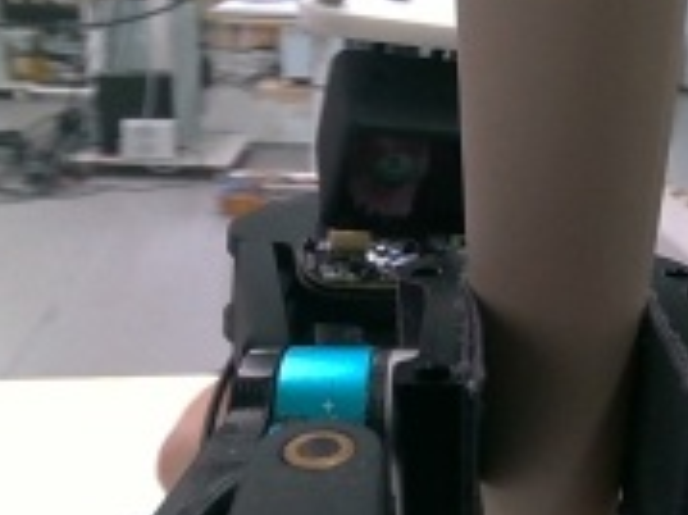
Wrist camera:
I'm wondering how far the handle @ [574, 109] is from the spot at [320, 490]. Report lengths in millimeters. around 38 mm
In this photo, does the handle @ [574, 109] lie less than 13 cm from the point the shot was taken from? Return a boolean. true
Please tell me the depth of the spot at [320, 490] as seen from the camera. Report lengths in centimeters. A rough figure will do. around 7 cm
